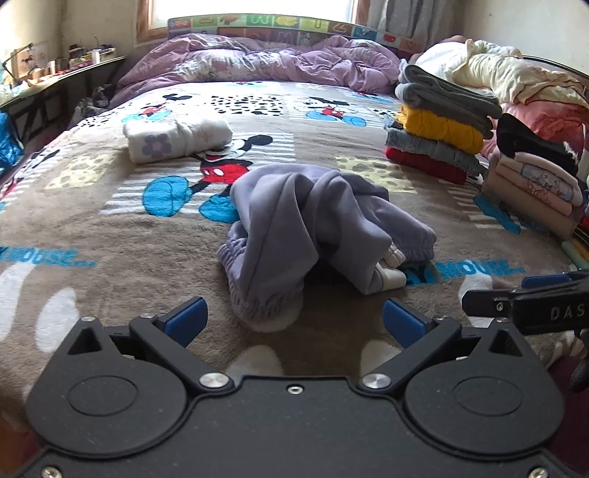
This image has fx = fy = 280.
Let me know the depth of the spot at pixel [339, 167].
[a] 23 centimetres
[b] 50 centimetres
[b]
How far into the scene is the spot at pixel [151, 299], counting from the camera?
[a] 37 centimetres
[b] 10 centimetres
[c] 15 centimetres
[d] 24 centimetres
[d]
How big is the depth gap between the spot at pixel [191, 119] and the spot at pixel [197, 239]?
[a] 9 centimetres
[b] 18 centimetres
[b]
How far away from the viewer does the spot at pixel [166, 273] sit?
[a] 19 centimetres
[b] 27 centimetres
[b]
